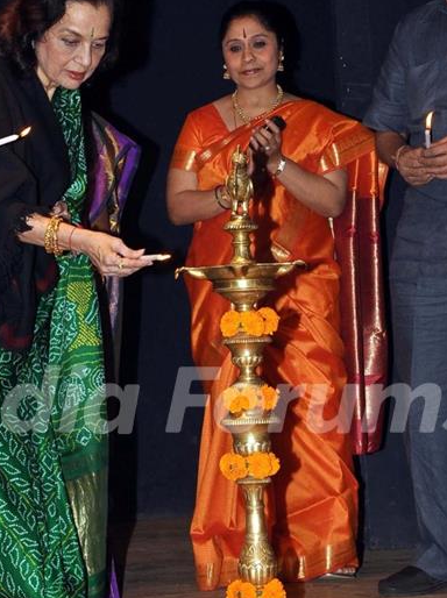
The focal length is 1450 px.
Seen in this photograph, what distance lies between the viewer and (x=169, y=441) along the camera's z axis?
5.40 m

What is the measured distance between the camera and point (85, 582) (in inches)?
131

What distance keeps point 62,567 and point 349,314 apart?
4.58ft

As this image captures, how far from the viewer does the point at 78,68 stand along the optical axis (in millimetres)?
3343

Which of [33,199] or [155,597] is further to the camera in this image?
[155,597]

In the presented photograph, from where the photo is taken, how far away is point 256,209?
13.8ft

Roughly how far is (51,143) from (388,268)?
4.88 ft

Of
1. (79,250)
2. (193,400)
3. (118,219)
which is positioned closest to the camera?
(79,250)

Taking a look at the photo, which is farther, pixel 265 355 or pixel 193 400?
pixel 193 400

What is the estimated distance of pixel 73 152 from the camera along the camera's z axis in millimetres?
3481

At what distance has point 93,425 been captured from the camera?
350 centimetres

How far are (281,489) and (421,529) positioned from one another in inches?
21.0

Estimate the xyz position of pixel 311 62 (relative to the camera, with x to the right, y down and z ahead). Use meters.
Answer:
(0.32, -0.87, 5.33)

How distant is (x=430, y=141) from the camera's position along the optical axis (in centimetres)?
376

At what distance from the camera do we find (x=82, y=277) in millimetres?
3486

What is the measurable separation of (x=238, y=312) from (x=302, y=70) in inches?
106

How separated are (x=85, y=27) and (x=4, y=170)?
44 centimetres

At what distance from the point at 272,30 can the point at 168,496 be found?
192 cm

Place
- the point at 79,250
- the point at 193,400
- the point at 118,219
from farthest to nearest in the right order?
1. the point at 193,400
2. the point at 118,219
3. the point at 79,250

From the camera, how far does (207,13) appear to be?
17.2 feet

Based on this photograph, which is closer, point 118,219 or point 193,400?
point 118,219

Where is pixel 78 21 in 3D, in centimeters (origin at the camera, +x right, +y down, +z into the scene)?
(-34, -64, 333)

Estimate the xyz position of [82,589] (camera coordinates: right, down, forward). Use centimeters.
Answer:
(-32, 65, 330)
